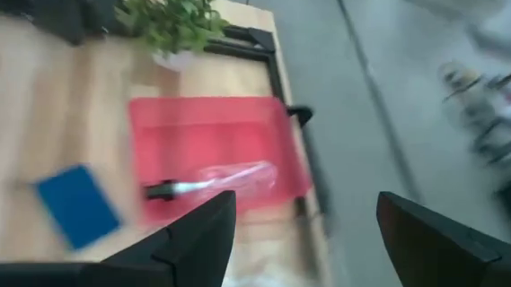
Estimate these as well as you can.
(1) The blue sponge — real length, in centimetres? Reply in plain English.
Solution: It measures roughly 10.3 centimeters.
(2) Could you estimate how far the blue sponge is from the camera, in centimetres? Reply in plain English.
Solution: Close to 38.4 centimeters.
